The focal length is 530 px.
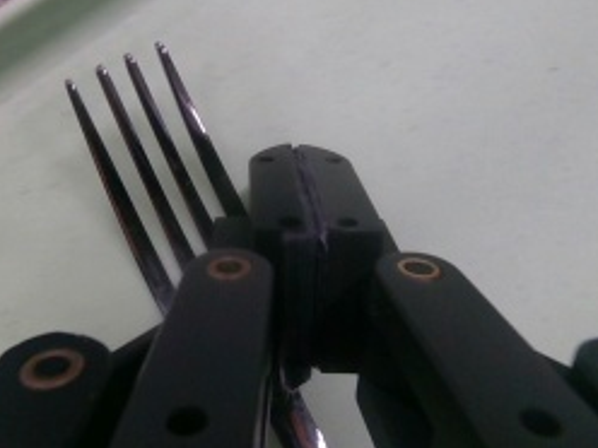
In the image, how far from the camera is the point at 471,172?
0.398 ft

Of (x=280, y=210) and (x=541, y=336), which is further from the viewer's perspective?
(x=541, y=336)

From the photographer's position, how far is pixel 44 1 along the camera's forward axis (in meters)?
0.091

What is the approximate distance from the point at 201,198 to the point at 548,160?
8.2cm

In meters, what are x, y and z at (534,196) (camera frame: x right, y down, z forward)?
(0.054, -0.006, 0.126)

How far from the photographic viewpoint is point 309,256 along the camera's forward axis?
0.083 metres

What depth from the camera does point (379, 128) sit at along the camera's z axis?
0.380 ft

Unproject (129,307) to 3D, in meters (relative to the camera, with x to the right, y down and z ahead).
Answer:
(-0.033, 0.016, 0.099)

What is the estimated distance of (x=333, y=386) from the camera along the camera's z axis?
0.107 m

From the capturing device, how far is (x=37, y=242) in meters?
0.095

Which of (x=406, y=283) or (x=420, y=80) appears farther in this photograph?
(x=420, y=80)

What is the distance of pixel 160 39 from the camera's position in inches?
4.09

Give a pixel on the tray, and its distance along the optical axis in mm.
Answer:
(529,97), 127 mm

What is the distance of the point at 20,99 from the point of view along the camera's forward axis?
0.095 m

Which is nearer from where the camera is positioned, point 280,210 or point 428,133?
point 280,210

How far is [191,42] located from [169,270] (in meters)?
0.046

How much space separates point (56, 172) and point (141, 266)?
0.024 metres

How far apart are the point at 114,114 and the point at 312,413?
70mm
